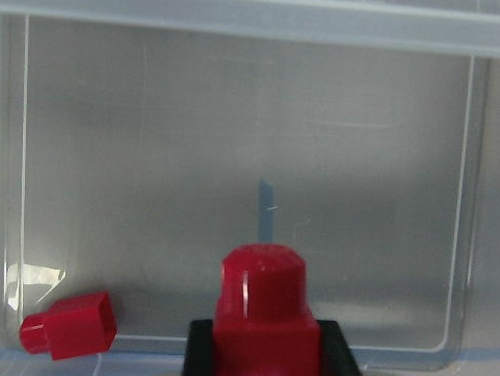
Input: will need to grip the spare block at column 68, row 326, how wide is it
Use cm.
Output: 3.9 centimeters
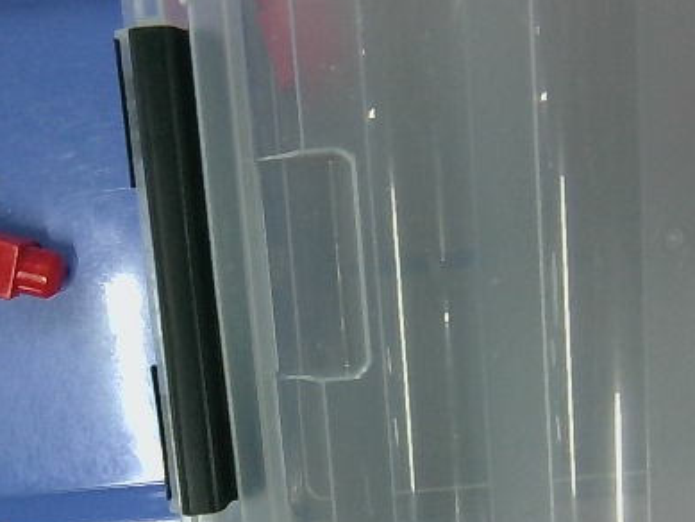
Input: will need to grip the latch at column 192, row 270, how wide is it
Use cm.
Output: 2.3 centimeters
